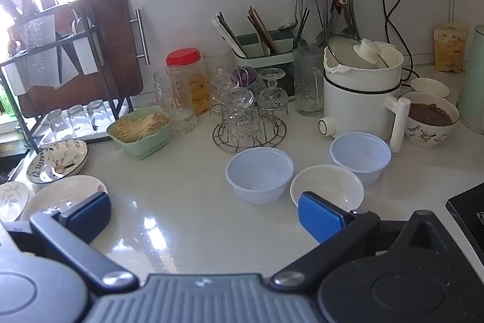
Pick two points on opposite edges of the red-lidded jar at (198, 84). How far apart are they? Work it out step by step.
Actual span ~ 17.3 cm
Endpoints: (178, 49), (210, 105)
Apparent span = sqrt((210 - 178)**2 + (105 - 49)**2) = 64 px
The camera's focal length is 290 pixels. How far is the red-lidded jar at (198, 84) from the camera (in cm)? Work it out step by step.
Depth = focal length * actual span / apparent span = 290 * 17.3 / 64 = 78.4 cm
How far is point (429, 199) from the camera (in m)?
0.388
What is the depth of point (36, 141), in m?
0.809
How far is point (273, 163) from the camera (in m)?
0.529
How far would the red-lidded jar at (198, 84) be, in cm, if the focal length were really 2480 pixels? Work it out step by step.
Depth = focal length * actual span / apparent span = 2480 * 17.3 / 64 = 670.4 cm
